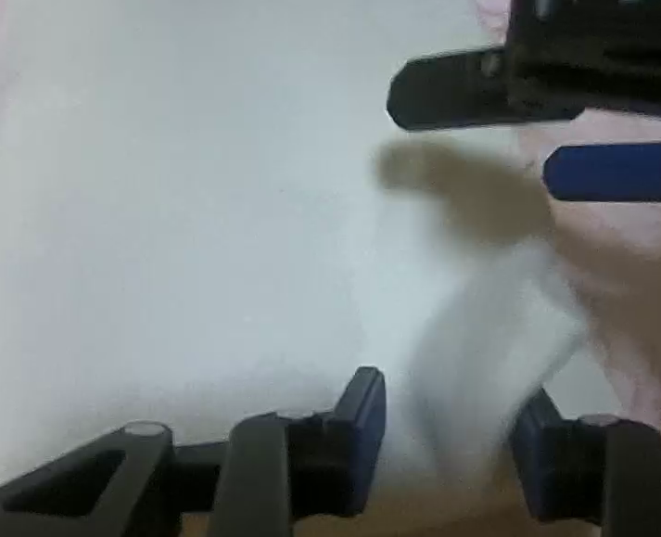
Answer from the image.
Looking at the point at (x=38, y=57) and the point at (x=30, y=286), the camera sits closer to the point at (x=30, y=286).
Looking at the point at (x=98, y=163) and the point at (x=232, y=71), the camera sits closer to the point at (x=98, y=163).
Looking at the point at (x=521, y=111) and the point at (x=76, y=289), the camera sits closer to the point at (x=521, y=111).
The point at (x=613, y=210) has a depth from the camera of 276 mm.
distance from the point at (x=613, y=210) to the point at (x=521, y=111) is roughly 156 mm
